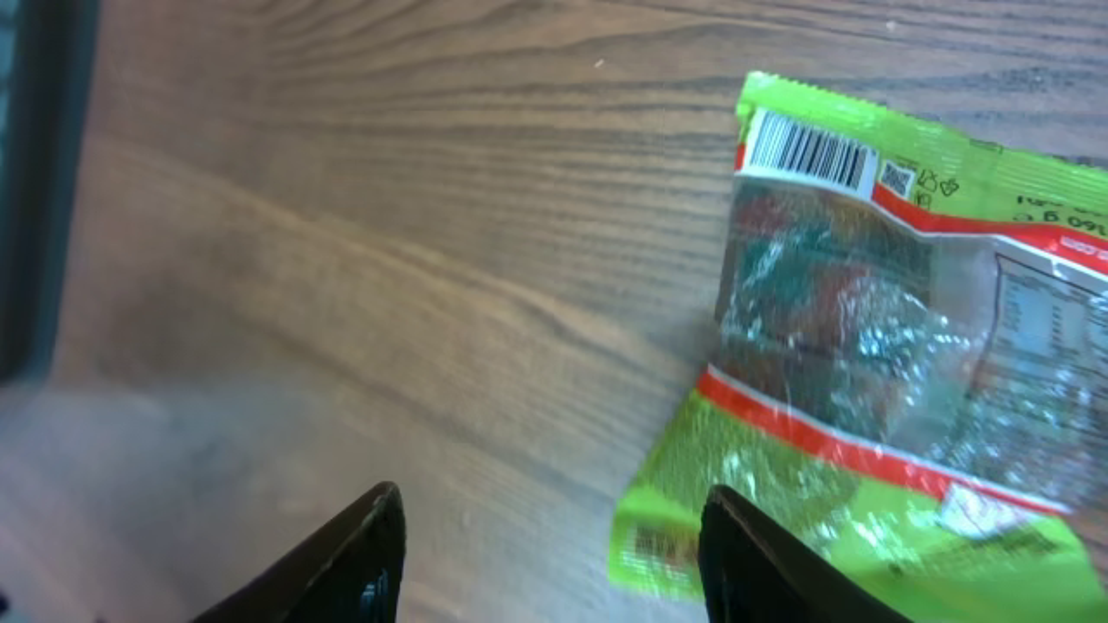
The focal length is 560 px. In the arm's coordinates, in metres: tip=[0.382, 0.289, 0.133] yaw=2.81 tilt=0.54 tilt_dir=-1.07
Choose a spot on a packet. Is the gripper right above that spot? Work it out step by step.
Packet: at (894, 412)
Spot straight below the gripper: (693, 374)
Gap right in the image ≈ 0.063 m
Gap up in the image ≈ 0.003 m
Image right, in the arm's axes = (cos(yaw), sin(yaw)) = (cos(2.81), sin(2.81)) = (-0.946, 0.326)
Image up, in the arm's axes = (-sin(yaw), cos(yaw)) = (-0.326, -0.946)
Move = gap right × image right + gap up × image up = 0.063 × (-0.946, 0.326) + 0.003 × (-0.326, -0.946) = (-0.061, 0.018) m
Goal = tip + move = (0.382, 0.289) + (-0.061, 0.018) = (0.321, 0.307) m
Distance to move = √((-0.061)² + 0.018²) = 0.064 m
Lined up (within 0.02 m)? 0.064 ≥ 0.02, so no
